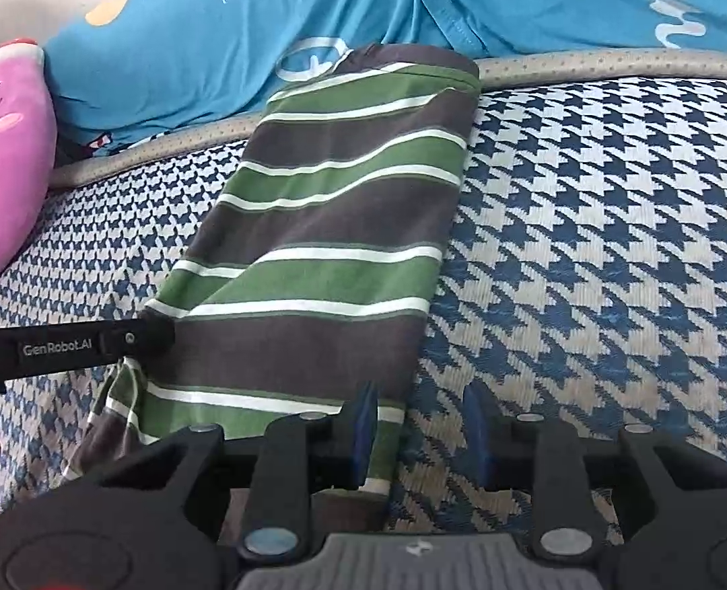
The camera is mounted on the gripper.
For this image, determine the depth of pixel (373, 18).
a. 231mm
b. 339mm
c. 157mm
b.

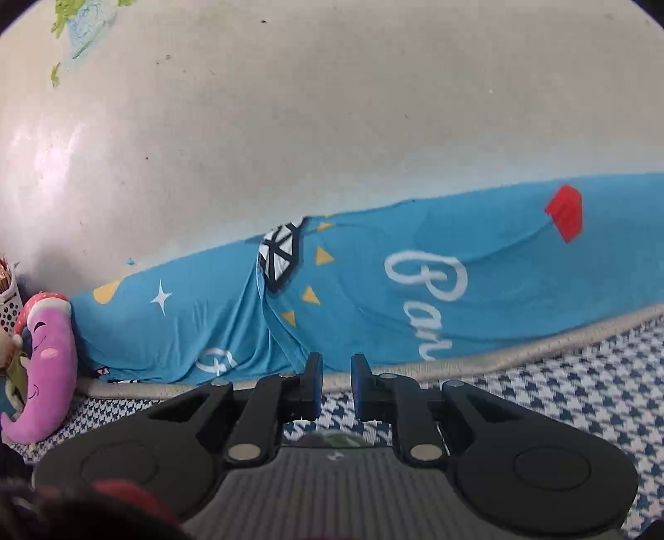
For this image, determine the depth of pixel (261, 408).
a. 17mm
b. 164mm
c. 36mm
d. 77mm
d.

